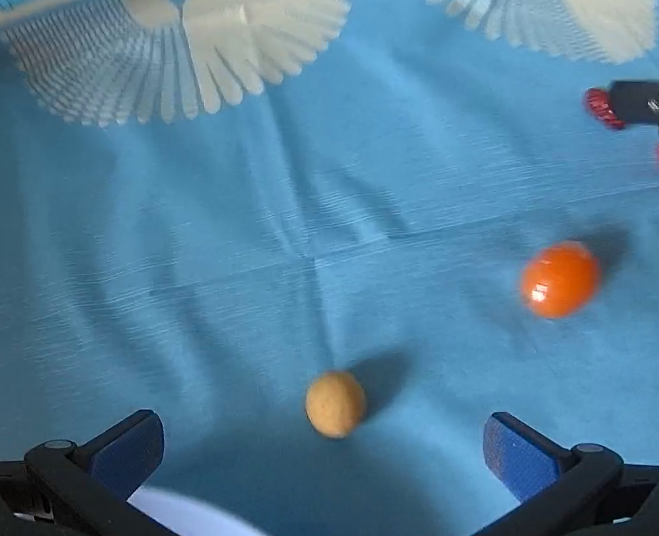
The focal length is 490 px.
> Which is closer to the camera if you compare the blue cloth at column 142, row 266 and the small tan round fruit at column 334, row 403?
the small tan round fruit
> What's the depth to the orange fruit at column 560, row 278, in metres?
0.211 m
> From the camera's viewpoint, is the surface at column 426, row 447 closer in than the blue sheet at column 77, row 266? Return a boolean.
true
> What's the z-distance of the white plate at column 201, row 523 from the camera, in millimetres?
166 mm
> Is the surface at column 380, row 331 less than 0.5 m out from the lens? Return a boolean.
true
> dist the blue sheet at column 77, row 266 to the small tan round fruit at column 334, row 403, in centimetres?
15.3 cm
